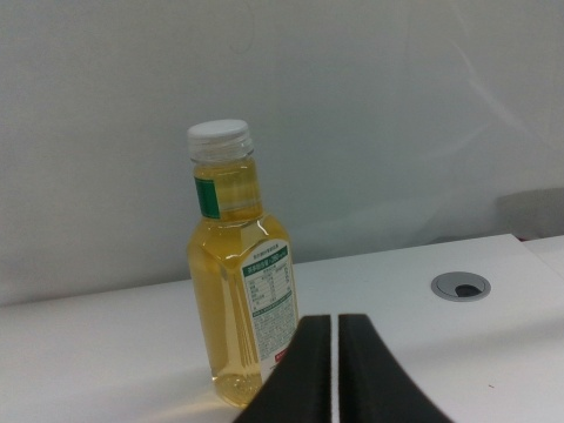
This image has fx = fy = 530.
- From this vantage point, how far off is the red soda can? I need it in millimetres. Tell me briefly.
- I can't spot any red soda can.
- Range to the spot at pixel (316,368)? I need it in millimetres. Tell me briefly.
- Its depth is about 90 millimetres.
- yellow-liquid bottle visible? Yes or no?
- yes
- Is a can visible? Yes or no?
- no
- Quick one: depth of the spot at pixel (44,387)? I need it in millimetres. Tell me briefly.
- It's 443 millimetres away.
